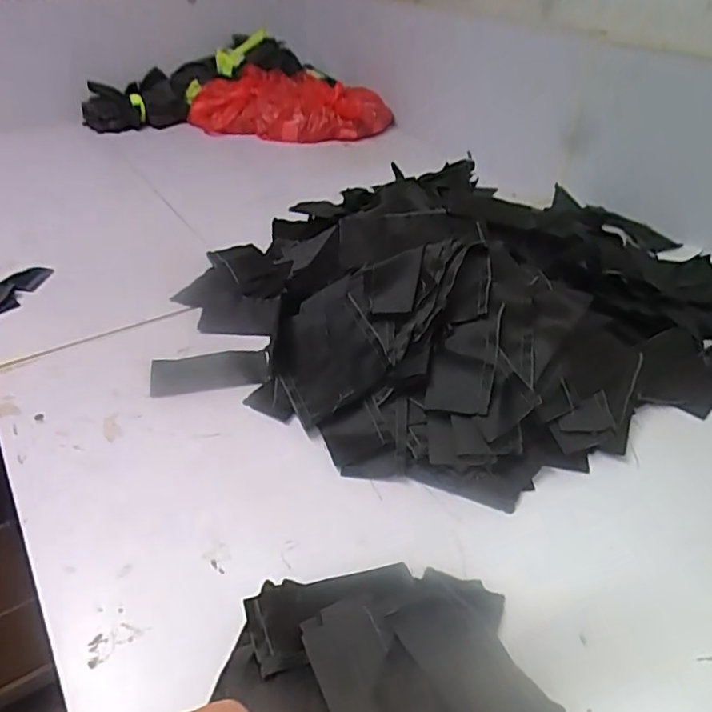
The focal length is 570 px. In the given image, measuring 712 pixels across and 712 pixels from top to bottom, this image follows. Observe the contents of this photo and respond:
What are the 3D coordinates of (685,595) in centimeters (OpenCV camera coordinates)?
(23.1, 16.8, 40.2)

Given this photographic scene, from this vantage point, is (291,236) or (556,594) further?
(291,236)

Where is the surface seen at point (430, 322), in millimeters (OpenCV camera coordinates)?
(68, -31, 518)

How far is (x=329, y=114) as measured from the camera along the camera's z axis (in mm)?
1209

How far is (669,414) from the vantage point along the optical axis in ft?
1.784

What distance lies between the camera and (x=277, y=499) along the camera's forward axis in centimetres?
46.0

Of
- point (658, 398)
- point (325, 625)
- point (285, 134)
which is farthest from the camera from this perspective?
point (285, 134)

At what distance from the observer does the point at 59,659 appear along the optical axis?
1.188 ft

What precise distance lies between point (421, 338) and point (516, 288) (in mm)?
100

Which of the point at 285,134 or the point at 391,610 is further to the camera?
the point at 285,134

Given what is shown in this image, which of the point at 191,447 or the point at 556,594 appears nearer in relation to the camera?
the point at 556,594

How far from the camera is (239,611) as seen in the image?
1.254 feet

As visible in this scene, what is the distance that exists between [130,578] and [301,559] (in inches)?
4.79

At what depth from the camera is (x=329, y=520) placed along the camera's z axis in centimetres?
44.6

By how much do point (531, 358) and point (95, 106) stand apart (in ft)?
4.091

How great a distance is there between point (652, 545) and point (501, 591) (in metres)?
0.129

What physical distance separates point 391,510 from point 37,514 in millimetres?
278

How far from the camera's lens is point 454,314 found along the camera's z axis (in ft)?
1.722

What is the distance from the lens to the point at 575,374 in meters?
0.501

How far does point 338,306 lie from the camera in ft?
1.933

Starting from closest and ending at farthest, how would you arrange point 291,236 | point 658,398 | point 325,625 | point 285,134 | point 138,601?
1. point 325,625
2. point 138,601
3. point 658,398
4. point 291,236
5. point 285,134

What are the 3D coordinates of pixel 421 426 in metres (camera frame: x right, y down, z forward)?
(0.056, 0.061, 0.496)

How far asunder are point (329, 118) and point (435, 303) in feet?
2.669
